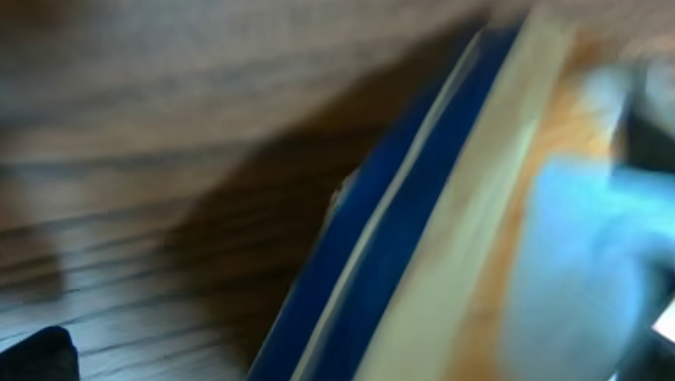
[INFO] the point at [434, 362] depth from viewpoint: 8 centimeters
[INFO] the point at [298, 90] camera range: 11 centimeters
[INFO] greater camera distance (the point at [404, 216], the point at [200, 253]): the point at [200, 253]
